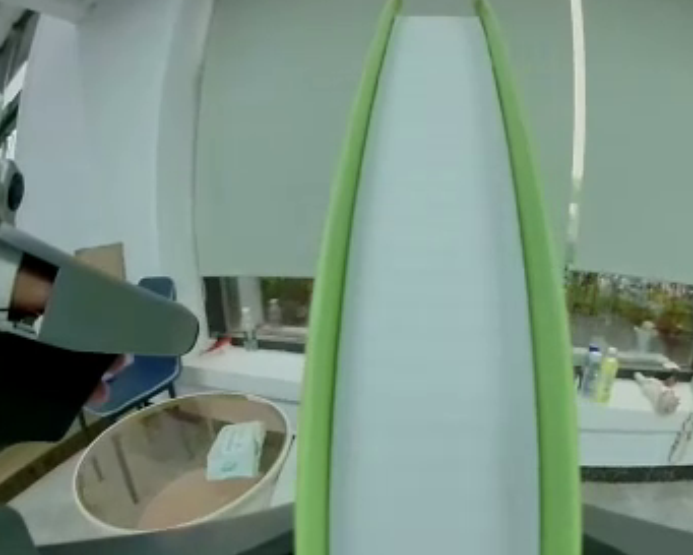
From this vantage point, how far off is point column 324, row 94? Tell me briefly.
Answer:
From the lens, point column 324, row 94 is about 129.9 centimeters away.
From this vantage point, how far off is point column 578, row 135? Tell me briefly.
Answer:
From the lens, point column 578, row 135 is about 91.7 centimeters away.
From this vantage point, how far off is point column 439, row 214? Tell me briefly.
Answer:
From the lens, point column 439, row 214 is about 7.8 centimeters away.
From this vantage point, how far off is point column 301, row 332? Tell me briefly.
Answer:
From the lens, point column 301, row 332 is about 169.6 centimeters away.
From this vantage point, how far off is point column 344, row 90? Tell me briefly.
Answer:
From the lens, point column 344, row 90 is about 126.3 centimeters away.
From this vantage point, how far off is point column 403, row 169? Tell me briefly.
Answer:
From the lens, point column 403, row 169 is about 8.7 centimeters away.
